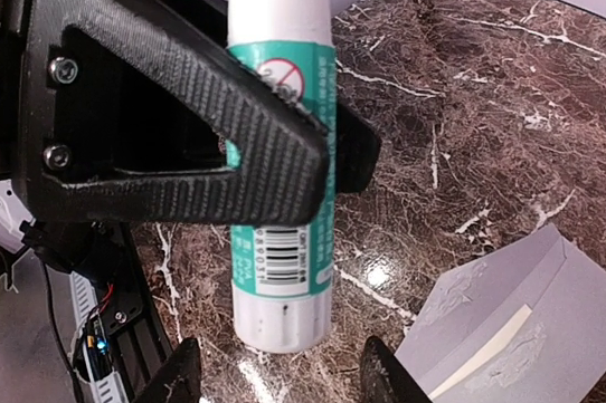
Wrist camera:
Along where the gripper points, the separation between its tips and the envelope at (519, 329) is 0.102 meters.
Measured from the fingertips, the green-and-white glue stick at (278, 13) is 0.083 meters away.
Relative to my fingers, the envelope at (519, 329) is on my right.
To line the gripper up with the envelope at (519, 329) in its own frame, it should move 0.192 meters to the right and 0.142 meters down.
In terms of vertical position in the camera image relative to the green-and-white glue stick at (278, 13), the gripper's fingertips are further down.
